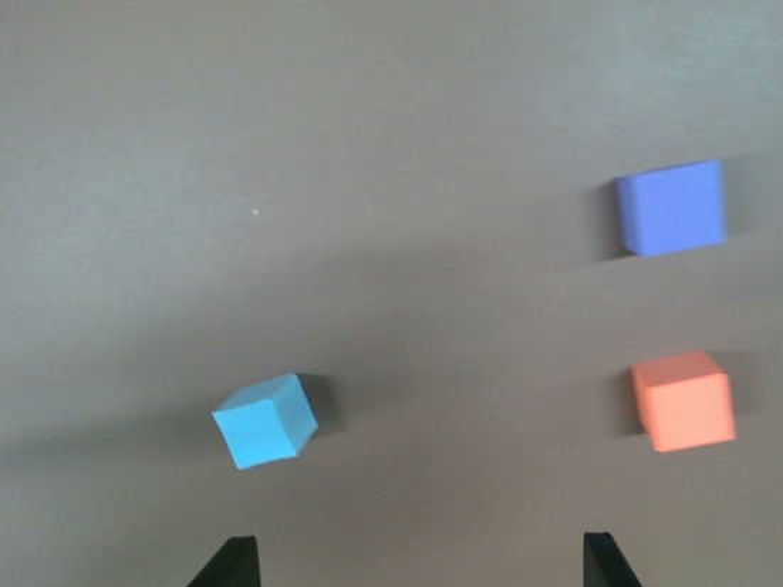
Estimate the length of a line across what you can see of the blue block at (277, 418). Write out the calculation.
True size ≈ 8.2 cm
Edges: (224, 440), (310, 405)
Size in pixels = √((310 − 224)² + (440 − 405)²) = 93 px
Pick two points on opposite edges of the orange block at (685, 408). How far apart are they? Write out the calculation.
True size ≈ 8.0 cm
Edges: (676, 356), (693, 446)
Size in pixels = √((693 − 676)² + (446 − 356)²) = 92 px
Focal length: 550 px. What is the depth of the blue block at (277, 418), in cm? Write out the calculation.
Distance from the camera = focal length × true size / size in pixels = 550 × 8.2 / 93 = 48.5 cm
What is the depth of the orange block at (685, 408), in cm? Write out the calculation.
Distance from the camera = focal length × true size / size in pixels = 550 × 8.0 / 92 = 47.8 cm
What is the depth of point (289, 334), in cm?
52.2
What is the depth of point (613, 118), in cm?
44.0
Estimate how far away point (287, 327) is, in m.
0.520
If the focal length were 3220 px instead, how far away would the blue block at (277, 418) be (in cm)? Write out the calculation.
Distance from the camera = focal length × true size / size in pixels = 3220 × 8.2 / 93 = 283.9 cm
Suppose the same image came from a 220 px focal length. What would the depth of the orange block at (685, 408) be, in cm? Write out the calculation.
Distance from the camera = focal length × true size / size in pixels = 220 × 8.0 / 92 = 19.1 cm
